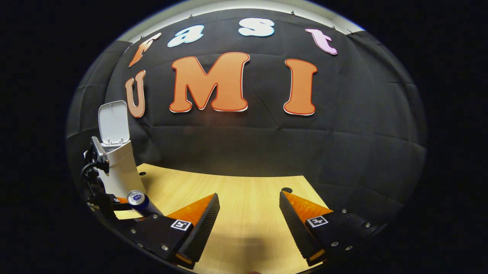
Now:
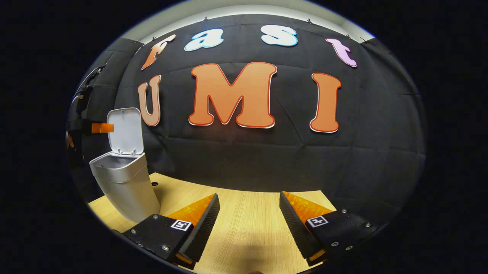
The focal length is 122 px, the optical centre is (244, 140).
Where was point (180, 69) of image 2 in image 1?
[162, 63]
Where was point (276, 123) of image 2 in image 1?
[249, 106]
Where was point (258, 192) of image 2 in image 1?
[239, 176]
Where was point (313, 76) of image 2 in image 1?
[286, 62]
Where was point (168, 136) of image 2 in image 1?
[152, 125]
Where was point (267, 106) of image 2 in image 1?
[240, 91]
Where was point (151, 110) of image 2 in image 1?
[137, 102]
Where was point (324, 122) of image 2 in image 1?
[298, 105]
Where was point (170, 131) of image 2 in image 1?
[154, 121]
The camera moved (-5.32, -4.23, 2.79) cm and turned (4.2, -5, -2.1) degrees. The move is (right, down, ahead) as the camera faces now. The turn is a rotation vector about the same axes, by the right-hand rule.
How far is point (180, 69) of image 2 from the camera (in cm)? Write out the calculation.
Same point in image 1: (162, 63)
Lens distortion: too large to triangulate
Depth by eye ≈ 41.9 cm
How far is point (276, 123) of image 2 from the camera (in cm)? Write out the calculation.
Same point in image 1: (249, 106)
Lens distortion: too large to triangulate
Depth by eye ≈ 45.0 cm
